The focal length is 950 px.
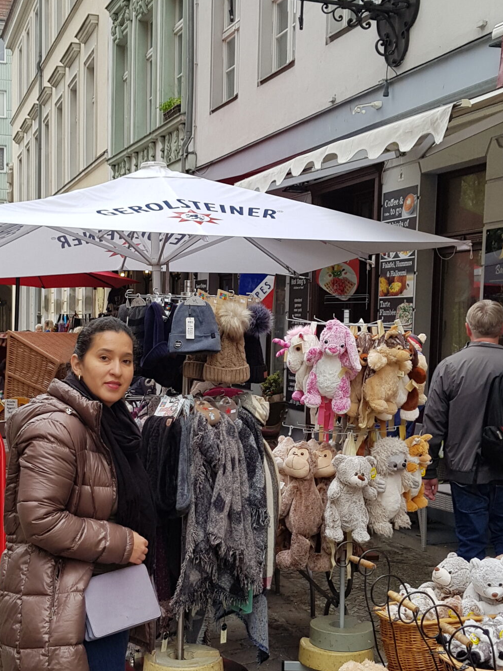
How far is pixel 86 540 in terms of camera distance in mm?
2610

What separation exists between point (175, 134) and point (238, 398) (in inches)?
473

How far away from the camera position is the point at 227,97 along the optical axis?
14.1m

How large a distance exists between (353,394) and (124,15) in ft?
53.2

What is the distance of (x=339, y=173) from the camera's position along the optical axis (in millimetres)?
10587

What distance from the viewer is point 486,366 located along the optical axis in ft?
19.2

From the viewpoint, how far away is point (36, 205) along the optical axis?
505 centimetres

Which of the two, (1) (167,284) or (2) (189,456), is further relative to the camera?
(1) (167,284)

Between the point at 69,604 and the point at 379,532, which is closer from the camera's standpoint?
the point at 69,604

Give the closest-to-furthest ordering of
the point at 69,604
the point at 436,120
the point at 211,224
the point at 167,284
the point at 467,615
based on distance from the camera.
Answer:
the point at 69,604 → the point at 467,615 → the point at 211,224 → the point at 436,120 → the point at 167,284

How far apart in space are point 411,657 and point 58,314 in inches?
926

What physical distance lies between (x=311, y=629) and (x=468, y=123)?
371cm

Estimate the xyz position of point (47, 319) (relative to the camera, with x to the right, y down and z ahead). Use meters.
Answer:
(-6.04, -0.46, 28.00)

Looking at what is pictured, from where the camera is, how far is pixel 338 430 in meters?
5.14

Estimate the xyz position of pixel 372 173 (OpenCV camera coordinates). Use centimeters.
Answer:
(127, -170, 1025)

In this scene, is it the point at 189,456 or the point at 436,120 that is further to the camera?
the point at 436,120

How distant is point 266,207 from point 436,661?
2555 millimetres

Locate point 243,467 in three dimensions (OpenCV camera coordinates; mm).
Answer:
(-39, 642, 4598)

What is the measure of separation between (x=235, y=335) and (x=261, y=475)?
0.71 metres

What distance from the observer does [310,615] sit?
5870 mm

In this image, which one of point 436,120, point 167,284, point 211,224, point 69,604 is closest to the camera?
point 69,604

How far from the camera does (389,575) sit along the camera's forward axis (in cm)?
444

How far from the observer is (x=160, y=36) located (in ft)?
56.0
